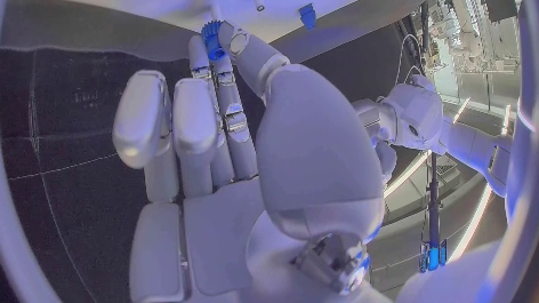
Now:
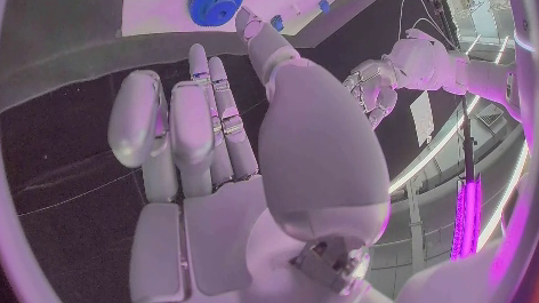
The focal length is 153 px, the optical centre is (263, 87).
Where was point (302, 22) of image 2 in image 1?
[266, 33]
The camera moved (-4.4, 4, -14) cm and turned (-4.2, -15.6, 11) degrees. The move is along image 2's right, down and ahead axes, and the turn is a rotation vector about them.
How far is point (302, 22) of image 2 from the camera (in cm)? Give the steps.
Match in image 1: (266, 33)
Lens distortion: too large to triangulate
Depth by eye: about 36.9 cm
